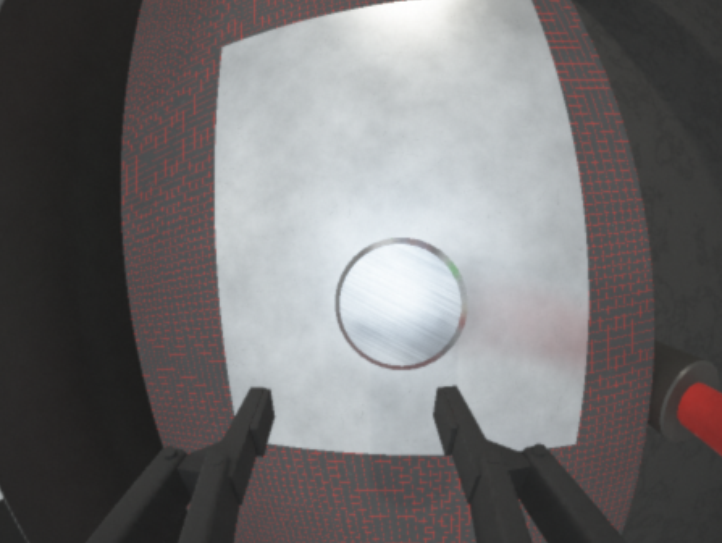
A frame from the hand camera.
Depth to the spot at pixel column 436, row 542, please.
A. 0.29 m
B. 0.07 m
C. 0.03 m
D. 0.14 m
A

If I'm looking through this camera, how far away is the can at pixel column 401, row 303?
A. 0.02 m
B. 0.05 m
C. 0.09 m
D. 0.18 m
D

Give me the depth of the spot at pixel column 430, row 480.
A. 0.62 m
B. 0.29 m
B

